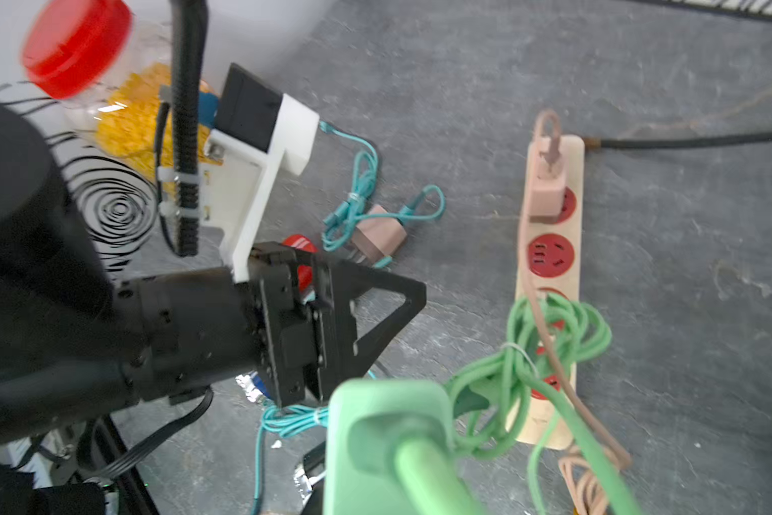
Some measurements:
As viewed by the camera, the cream power strip located at 538,433 sits, relative to the gripper fingers, on the right.
From the camera's view, relative to the green adapter located at 387,472, the cream power strip located at 538,433 is on the right.
the cream power strip located at 538,433 is the destination; in depth from the camera, the green adapter located at 387,472 goes farther
